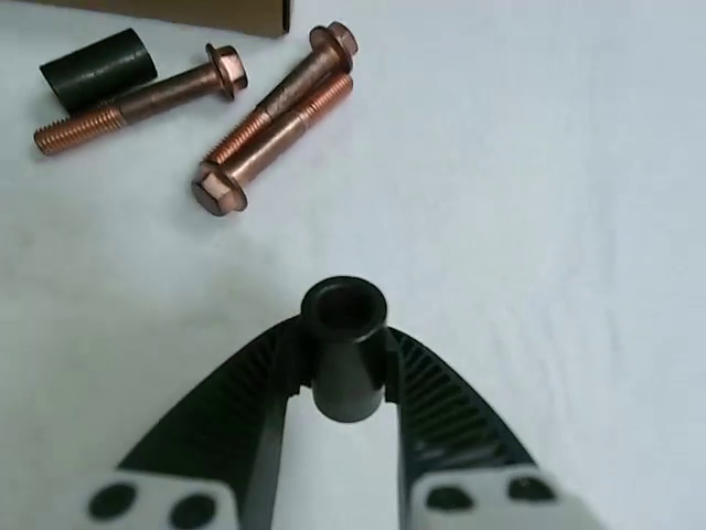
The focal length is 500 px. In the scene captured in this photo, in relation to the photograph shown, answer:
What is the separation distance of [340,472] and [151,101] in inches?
5.44

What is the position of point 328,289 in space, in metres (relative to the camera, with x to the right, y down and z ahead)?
(-0.008, 0.006, 0.116)

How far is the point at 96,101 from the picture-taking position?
0.174m

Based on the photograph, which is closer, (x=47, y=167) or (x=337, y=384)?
(x=337, y=384)

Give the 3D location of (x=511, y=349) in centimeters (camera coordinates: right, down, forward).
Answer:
(5.1, 2.9, 17.2)

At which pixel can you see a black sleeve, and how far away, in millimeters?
(345, 382), 116 millimeters

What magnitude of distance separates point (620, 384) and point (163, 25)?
8.49 inches

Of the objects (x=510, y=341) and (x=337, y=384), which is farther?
(x=510, y=341)

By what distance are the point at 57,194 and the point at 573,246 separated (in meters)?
0.184

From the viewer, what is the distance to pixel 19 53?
18.3 cm

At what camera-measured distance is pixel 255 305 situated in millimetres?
166

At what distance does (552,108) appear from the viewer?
20.7 centimetres

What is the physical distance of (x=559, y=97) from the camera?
0.686 ft

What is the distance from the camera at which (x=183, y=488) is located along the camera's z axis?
0.245 ft

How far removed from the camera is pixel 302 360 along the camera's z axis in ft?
0.399

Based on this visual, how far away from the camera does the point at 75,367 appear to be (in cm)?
15.2

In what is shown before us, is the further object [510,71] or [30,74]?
[510,71]

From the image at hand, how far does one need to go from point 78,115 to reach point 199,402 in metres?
0.124
